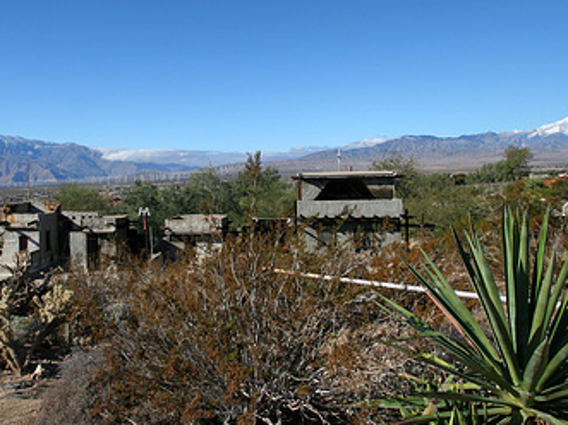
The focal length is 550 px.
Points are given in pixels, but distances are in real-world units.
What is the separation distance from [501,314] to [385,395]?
1.15 meters

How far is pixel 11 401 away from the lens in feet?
22.7

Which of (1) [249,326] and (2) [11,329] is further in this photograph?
(2) [11,329]

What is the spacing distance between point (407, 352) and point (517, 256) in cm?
101

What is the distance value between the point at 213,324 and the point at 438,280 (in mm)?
1846

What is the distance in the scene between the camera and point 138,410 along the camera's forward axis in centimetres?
523

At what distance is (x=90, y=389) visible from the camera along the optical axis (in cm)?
542

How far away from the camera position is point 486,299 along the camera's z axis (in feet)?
13.0

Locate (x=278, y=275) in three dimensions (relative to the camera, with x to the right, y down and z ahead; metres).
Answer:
(-0.08, 0.60, 5.50)

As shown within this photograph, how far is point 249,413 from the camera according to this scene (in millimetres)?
4327

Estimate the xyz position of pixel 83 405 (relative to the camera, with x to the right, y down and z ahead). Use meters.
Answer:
(-1.96, 1.87, 5.27)

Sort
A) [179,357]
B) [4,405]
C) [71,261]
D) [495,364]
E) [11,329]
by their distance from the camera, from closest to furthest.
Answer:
[495,364] < [179,357] < [4,405] < [11,329] < [71,261]

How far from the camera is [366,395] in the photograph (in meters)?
4.78

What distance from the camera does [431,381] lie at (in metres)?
4.63

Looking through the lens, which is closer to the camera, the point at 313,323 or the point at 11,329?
the point at 313,323

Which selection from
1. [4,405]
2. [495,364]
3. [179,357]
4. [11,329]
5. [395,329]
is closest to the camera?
[495,364]

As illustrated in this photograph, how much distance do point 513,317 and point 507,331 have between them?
0.11m

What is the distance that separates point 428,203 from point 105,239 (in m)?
15.8

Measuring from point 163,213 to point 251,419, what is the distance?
95.4 ft

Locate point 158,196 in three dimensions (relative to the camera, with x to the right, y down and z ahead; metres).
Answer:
(-8.36, -1.07, 35.58)

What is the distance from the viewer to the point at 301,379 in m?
4.60

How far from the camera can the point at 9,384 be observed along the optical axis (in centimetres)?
759

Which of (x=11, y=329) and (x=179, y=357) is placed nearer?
(x=179, y=357)
